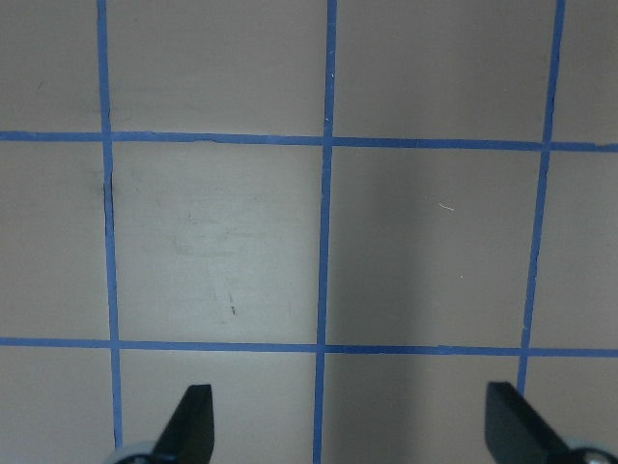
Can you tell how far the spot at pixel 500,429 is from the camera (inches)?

approximately 5.3 inches

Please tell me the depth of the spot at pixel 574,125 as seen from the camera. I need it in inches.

approximately 19.2 inches

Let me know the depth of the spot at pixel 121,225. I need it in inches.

approximately 19.8 inches

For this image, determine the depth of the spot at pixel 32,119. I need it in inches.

approximately 19.0 inches

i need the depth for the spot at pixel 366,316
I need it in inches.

approximately 20.5 inches

